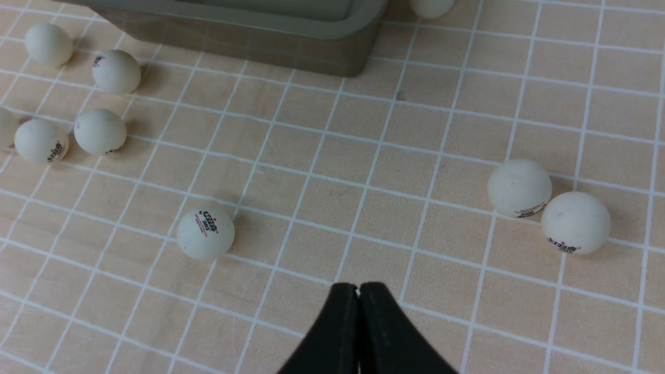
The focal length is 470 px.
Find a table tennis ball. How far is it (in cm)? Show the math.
Position in the image: (520, 183)
Endpoints: (519, 159), (519, 217)
Apparent size = 217 − 159 = 58 px
Actual size ≈ 3.8 cm
Depth = focal length × actual size / apparent size = 470 × 3.8 / 58 = 30.8 cm
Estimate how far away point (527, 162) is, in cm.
30.9
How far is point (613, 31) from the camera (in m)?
0.374
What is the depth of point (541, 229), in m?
0.324
